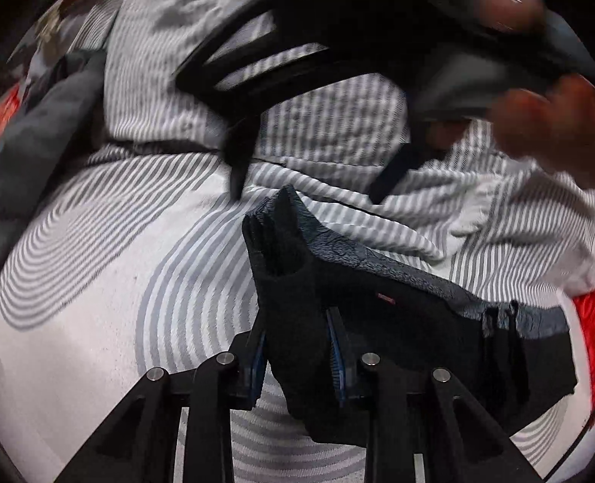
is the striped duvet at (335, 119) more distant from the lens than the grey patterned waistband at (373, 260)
yes

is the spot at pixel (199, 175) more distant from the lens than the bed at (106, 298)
yes

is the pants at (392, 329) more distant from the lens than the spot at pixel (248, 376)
yes

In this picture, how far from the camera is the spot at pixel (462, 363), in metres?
0.177 metres

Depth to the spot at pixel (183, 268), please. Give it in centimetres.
22.1 centimetres

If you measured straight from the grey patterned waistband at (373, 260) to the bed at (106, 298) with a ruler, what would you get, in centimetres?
27.1 centimetres

